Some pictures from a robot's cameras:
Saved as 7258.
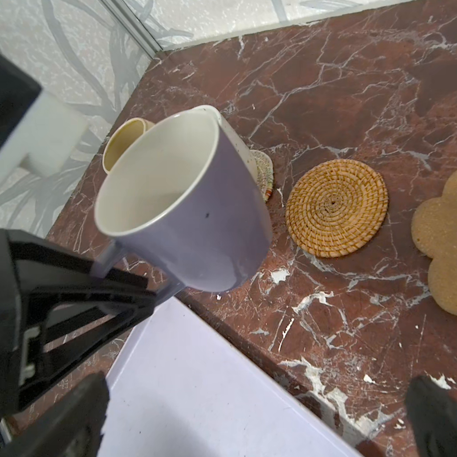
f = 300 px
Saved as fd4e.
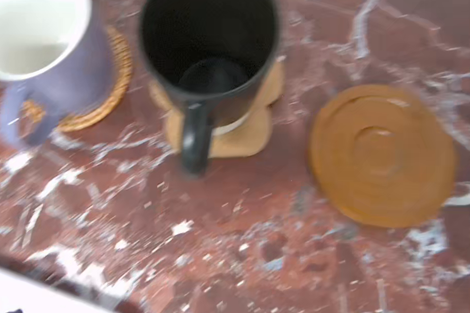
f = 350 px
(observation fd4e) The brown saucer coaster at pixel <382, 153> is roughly 11.2 centimetres across.
